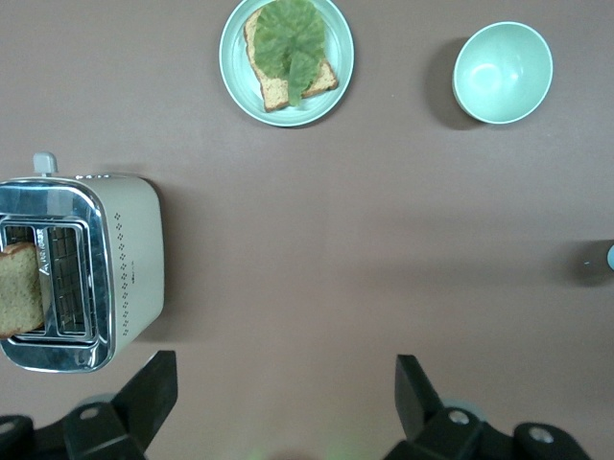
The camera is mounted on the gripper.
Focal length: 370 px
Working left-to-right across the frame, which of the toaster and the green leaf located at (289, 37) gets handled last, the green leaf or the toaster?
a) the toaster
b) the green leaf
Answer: b
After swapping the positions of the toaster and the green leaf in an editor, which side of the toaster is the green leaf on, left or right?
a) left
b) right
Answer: a
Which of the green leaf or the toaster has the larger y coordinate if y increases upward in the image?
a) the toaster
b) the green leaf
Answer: b
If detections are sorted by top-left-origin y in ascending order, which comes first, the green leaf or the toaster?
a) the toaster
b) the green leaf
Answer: b
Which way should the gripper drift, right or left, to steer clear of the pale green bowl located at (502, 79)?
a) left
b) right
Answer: a
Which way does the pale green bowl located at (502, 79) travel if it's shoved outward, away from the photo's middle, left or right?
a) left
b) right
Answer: b
